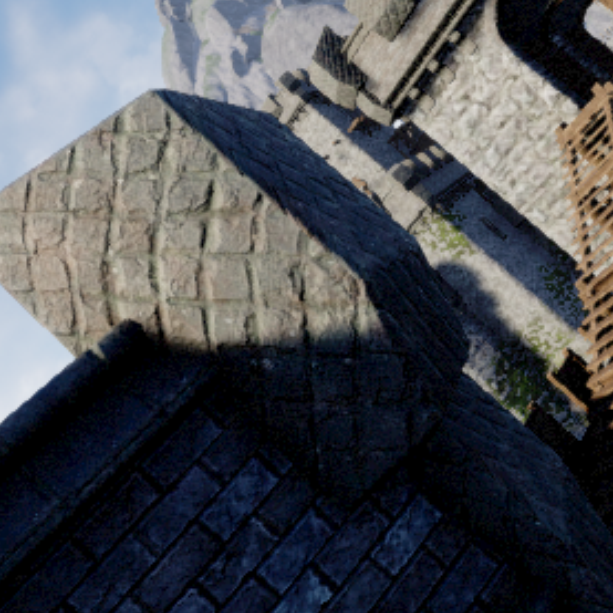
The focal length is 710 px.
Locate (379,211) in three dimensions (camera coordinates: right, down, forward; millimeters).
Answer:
(393, -521, 3947)

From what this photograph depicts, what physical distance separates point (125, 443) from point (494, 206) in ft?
190

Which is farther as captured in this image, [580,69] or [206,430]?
[580,69]

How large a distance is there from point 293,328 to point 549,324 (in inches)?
2022

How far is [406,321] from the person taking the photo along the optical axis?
9.82 ft

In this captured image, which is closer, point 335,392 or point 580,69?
point 335,392

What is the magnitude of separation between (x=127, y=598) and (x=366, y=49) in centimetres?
2208

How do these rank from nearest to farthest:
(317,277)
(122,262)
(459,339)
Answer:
(317,277) < (122,262) < (459,339)

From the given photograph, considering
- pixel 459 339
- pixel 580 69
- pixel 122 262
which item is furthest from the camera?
pixel 580 69

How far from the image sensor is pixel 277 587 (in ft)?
9.13

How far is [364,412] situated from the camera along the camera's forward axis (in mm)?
2854

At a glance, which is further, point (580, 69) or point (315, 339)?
point (580, 69)

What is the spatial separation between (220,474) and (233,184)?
1192 millimetres

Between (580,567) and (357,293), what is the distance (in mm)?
1471

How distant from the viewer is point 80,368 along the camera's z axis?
2.97 metres

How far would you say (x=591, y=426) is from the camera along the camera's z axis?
14569mm

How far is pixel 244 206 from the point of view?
286 cm

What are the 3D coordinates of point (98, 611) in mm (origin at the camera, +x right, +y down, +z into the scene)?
(-790, 1154, 2609)

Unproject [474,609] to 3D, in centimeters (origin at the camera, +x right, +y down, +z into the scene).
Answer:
(69, 125, 292)

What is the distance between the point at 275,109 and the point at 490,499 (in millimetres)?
65920

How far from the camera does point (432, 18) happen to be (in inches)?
842

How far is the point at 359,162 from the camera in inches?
2565

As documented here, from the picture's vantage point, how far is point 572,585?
9.71 ft
